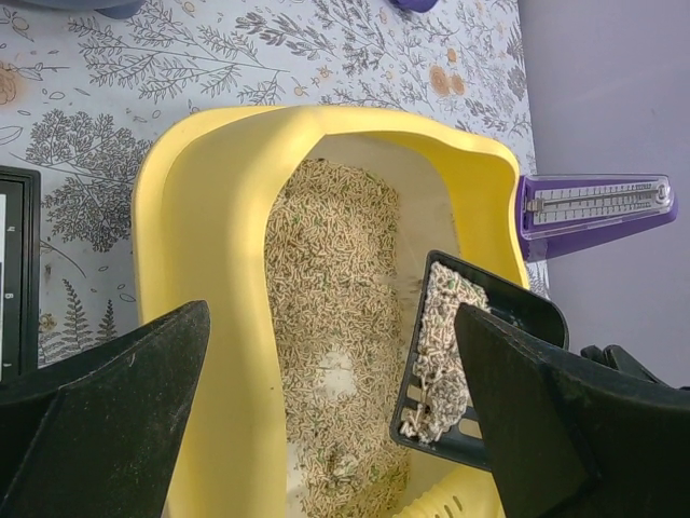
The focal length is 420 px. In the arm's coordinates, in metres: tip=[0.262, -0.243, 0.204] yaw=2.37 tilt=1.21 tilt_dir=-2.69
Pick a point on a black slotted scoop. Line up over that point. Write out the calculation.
Black slotted scoop: pixel (521, 308)
Going straight down, the gripper lands at: (272, 318)
Offset right in the image ≈ 0.149 m
Offset up in the image ≈ 0.012 m
Image right, in the arm's axes = (cos(yaw), sin(yaw)) = (cos(2.37), sin(2.37)) = (-0.717, 0.697)
Image up, in the arm's axes = (-sin(yaw), cos(yaw)) = (-0.697, -0.717)
Move = offset right · image right + offset up · image up = 0.149 · (-0.717, 0.697) + 0.012 · (-0.697, -0.717) = (-0.115, 0.095) m
Target = tip + move = (0.262, -0.243) + (-0.115, 0.095) = (0.147, -0.148) m
Distance to move = √((-0.115)² + 0.095²) = 0.149 m
Lined up before the move (within 0.02 m)? 0.149 ≥ 0.02, so no
